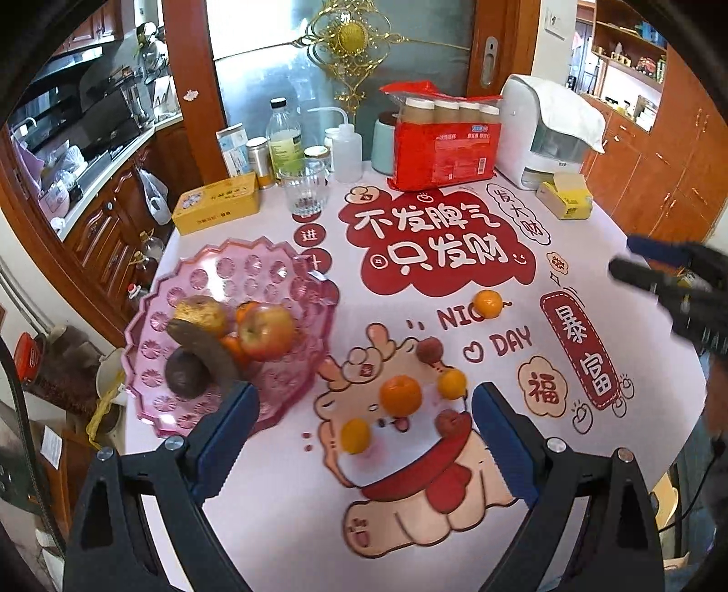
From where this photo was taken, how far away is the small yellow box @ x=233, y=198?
46.4cm
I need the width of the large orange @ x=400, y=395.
4.2cm
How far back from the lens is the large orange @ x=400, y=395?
27.1cm
